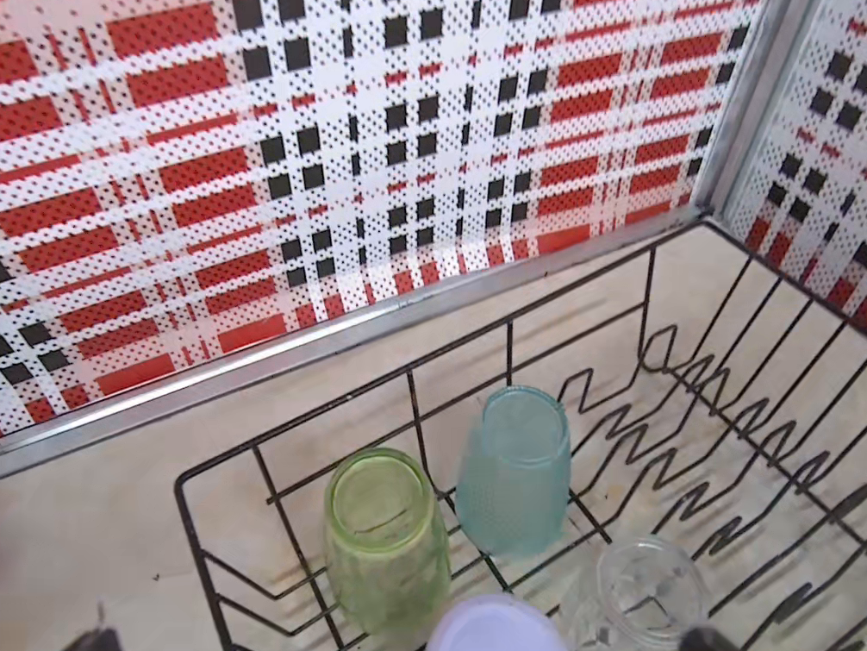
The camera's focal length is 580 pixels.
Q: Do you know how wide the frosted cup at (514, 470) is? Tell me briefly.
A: Somewhere near 64 millimetres.
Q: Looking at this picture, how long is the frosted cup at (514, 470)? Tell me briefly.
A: 105 millimetres, roughly.
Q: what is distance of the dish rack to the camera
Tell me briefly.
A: The dish rack sits about 445 millimetres away.
